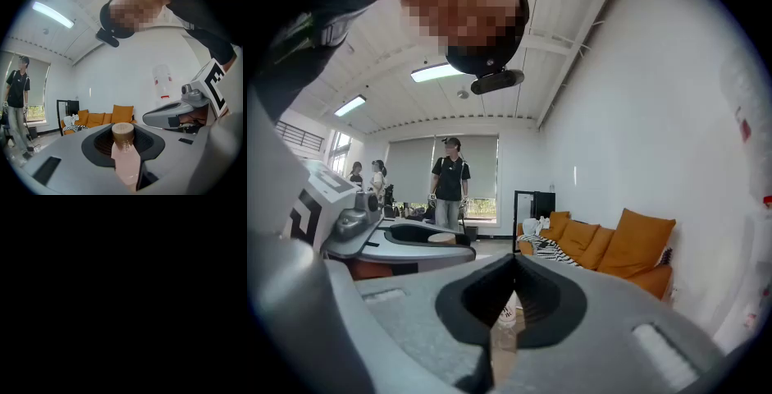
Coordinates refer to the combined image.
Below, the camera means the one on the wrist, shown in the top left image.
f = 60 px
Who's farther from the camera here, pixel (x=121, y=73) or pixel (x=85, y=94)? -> Pixel (x=85, y=94)
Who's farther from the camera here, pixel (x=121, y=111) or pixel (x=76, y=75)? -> Pixel (x=76, y=75)
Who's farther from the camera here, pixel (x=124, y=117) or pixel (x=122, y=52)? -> Pixel (x=122, y=52)
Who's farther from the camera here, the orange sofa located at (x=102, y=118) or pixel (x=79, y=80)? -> Pixel (x=79, y=80)
